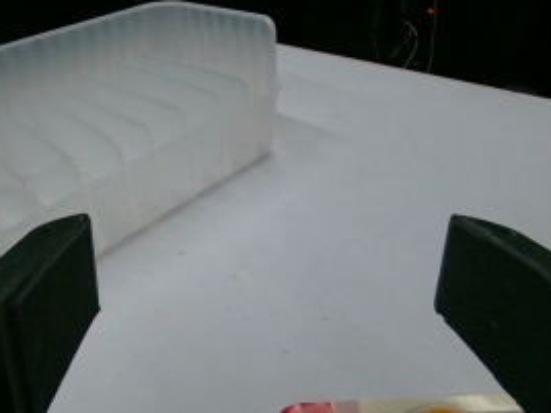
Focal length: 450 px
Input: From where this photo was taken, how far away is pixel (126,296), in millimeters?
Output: Roughly 226 millimeters from the viewpoint.
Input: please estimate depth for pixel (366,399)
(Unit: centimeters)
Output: Close to 17.3 centimeters.
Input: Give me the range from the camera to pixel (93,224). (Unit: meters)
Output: 0.233 meters, roughly.
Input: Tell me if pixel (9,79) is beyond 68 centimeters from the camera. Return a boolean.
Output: False
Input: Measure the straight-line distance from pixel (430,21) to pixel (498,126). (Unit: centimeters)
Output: Somewhere around 168.3 centimeters.
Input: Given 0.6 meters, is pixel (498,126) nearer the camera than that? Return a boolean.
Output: True
